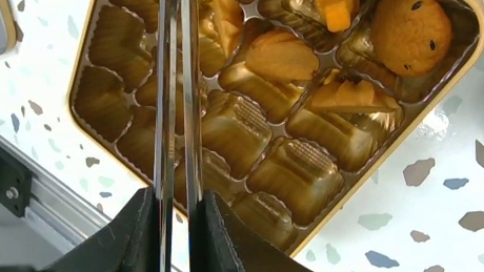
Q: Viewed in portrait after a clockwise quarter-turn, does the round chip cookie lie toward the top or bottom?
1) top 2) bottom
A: 2)
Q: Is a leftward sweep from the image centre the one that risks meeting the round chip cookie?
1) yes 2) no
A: 2)
